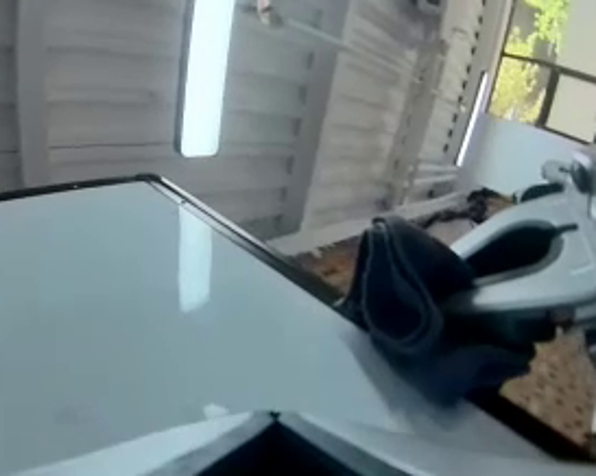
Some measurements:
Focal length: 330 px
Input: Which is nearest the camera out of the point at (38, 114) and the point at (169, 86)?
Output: the point at (38, 114)
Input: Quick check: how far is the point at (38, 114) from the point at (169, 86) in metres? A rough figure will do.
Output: about 0.6m
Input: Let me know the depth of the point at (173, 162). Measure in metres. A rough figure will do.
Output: about 1.6m
